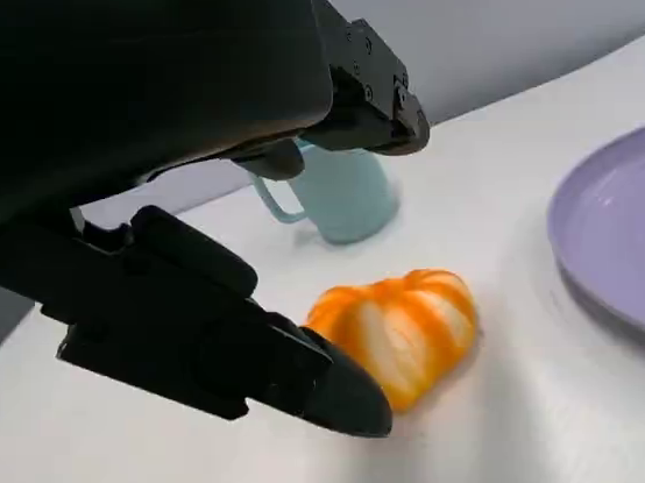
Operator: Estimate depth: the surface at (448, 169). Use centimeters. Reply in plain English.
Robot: The depth of the surface at (448, 169) is 40.5 cm.
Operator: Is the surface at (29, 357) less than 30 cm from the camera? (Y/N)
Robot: N.
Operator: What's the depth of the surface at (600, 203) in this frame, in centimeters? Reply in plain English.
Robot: The distance between the lens and the surface at (600, 203) is 27.8 cm.
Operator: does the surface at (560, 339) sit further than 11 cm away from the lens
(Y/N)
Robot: Y.
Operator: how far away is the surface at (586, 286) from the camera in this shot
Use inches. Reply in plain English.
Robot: Along the camera's viewing axis, the surface at (586, 286) is 8.6 in out.
